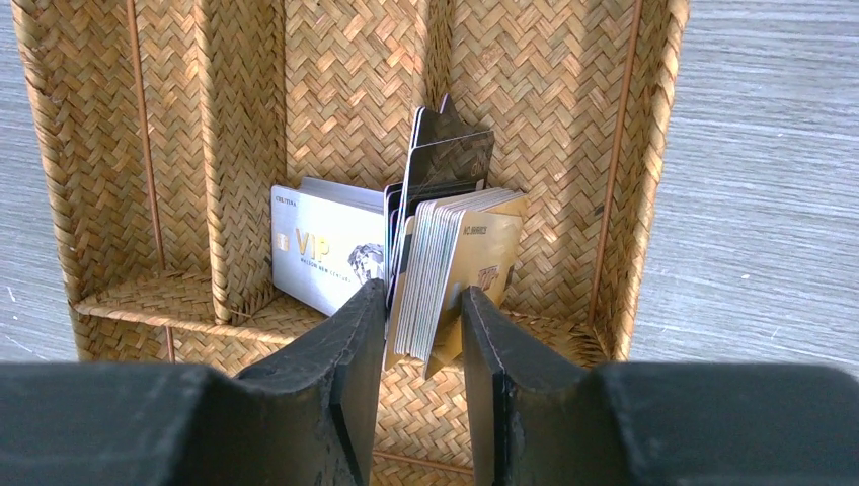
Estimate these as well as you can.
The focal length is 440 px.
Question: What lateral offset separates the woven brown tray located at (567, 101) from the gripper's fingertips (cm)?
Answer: 6.3 centimeters to the right

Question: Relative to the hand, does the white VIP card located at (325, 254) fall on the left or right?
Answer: left

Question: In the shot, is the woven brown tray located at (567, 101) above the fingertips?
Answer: yes

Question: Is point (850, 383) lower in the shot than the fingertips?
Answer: yes

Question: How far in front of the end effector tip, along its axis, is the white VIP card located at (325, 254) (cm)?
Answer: about 4.0 centimeters

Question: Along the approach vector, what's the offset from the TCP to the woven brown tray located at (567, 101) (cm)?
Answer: about 9.1 centimeters

